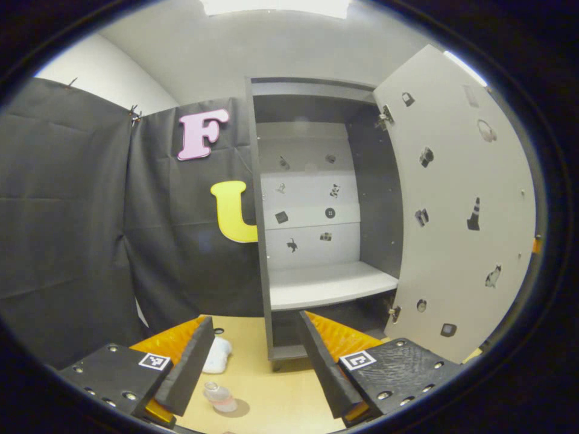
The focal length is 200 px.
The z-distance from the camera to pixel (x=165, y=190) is 76.9 centimeters.
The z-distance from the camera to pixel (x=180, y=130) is 82.3 centimeters.
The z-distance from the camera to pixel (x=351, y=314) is 59.6 centimeters.
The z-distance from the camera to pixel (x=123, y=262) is 64.7 centimeters.
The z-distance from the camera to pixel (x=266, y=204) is 66.1 centimeters.
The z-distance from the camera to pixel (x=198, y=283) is 77.4 centimeters.
